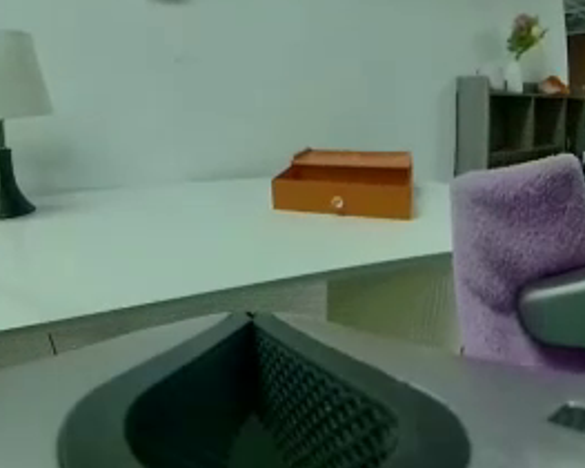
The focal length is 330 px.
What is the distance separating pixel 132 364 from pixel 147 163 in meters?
0.785

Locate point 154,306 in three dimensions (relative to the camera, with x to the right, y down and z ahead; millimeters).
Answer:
(-138, 78, 334)

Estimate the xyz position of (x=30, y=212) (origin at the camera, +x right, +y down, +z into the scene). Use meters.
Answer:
(-0.526, -0.019, 0.568)

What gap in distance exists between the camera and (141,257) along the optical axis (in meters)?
0.420

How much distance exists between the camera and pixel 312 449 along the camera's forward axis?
8.1 centimetres

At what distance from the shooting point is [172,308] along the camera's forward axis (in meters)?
0.345

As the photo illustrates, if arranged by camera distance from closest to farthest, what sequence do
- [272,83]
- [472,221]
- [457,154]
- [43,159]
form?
[472,221]
[43,159]
[272,83]
[457,154]

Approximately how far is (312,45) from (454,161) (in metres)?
0.682

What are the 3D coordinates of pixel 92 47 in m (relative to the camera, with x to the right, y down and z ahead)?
(-0.464, -0.416, 0.615)

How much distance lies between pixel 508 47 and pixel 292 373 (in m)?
1.456

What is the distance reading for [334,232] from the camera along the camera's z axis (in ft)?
1.636

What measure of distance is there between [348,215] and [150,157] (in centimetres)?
50.5

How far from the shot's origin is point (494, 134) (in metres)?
1.169

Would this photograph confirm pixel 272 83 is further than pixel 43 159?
Yes

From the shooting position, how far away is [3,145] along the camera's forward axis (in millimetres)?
507

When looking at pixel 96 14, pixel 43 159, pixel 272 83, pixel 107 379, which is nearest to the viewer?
pixel 107 379

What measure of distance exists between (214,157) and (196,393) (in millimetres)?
798

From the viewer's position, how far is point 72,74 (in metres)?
0.619

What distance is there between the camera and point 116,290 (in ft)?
1.129

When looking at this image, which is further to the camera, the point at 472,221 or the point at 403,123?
the point at 403,123

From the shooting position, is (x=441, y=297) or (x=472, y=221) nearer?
(x=472, y=221)

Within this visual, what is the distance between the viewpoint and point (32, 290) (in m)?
0.322

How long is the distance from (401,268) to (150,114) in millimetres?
648
